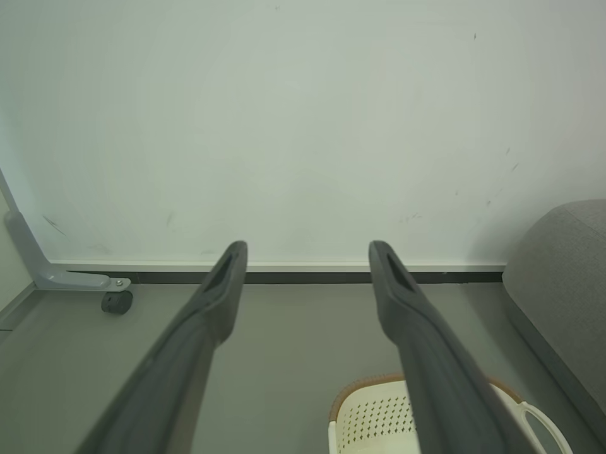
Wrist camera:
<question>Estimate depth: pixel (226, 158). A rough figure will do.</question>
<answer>63 centimetres</answer>
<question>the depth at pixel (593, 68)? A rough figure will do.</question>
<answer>58 centimetres</answer>
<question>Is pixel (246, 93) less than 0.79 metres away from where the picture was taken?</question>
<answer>yes</answer>
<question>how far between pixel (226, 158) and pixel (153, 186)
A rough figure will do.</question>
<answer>17 centimetres</answer>
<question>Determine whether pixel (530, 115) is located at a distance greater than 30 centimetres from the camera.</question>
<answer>yes</answer>
